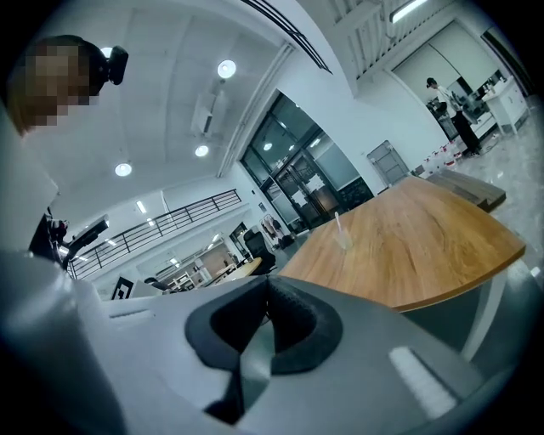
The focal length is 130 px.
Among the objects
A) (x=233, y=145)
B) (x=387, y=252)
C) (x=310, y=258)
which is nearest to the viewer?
(x=387, y=252)

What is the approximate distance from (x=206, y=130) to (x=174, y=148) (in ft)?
5.899

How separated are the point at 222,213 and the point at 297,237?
9.892 ft

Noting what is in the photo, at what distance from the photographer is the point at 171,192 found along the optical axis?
429.4cm

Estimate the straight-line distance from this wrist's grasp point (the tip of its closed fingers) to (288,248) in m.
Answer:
4.387

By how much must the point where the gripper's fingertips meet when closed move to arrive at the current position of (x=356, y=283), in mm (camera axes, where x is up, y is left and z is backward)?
(-149, -257, -196)

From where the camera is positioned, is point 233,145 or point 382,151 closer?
point 382,151

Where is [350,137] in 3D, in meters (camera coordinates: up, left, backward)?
(1.778, -1.865, -2.414)

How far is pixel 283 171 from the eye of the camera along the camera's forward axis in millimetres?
4285

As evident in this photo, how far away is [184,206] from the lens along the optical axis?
420.2cm

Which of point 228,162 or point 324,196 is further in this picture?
point 228,162

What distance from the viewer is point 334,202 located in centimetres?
356.1

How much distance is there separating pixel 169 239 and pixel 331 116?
5.597 metres

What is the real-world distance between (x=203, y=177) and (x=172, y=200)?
5.634ft

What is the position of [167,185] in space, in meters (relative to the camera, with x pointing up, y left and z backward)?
(1.100, 4.017, -4.136)

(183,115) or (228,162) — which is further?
(228,162)

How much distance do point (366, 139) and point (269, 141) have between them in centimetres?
318.8

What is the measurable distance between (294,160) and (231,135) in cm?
284.6

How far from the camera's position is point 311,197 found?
157.71 inches

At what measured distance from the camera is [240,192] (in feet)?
18.770

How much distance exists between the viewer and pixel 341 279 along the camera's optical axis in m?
0.364

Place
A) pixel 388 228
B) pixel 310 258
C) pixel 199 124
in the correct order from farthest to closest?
pixel 199 124 → pixel 310 258 → pixel 388 228

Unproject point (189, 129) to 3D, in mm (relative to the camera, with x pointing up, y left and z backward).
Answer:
(3003, 2850, -3623)

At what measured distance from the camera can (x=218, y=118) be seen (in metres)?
3.422

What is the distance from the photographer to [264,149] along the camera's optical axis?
4.542 m

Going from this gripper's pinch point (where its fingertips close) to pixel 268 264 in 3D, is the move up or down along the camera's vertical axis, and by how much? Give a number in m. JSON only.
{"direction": "down", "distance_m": 0.830}

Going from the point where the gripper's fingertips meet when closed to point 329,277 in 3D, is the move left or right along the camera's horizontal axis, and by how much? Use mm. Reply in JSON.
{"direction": "right", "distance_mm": 229}
